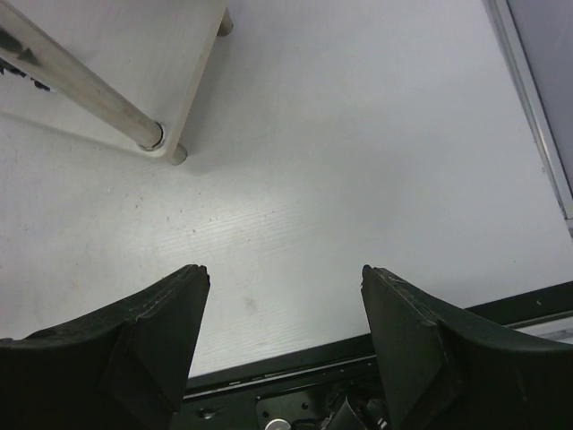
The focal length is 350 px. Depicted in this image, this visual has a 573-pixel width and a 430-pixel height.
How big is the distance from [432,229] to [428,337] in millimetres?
296

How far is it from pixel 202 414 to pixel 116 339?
0.337 m

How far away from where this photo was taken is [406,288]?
114mm

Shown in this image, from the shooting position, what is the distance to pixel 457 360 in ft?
0.235

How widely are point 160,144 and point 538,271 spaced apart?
38.6 cm

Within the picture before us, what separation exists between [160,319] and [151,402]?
0.022 meters

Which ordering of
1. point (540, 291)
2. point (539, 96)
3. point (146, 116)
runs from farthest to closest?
point (539, 96)
point (540, 291)
point (146, 116)

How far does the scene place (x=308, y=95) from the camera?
0.384 meters

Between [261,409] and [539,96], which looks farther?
[539,96]

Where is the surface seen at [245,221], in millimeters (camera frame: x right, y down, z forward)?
(-41, 8, 374)

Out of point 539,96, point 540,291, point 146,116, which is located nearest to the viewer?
point 146,116

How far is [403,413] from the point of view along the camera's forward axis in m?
0.103

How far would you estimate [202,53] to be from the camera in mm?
332

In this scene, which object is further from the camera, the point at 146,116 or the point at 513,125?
the point at 513,125

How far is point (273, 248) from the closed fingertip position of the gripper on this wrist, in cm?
22.0

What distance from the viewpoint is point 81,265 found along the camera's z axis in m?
0.384

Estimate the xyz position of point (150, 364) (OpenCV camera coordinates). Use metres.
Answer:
(-0.035, 0.040, 0.093)

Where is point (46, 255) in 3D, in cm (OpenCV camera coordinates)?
(-26.6, 4.7, 38.9)

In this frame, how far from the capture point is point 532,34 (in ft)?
1.266

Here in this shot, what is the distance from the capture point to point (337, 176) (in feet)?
1.220

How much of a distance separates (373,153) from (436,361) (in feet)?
1.023

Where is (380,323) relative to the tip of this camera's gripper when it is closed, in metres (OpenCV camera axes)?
(0.038, 0.021, -0.022)

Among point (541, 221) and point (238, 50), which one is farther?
point (238, 50)

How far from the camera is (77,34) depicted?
1.129ft

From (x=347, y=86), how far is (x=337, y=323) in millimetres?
251

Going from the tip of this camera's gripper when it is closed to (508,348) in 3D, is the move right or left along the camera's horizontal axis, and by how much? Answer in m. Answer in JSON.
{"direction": "right", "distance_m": 0.043}

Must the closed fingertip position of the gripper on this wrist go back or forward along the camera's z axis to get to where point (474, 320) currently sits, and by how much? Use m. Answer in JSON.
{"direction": "back", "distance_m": 0.061}
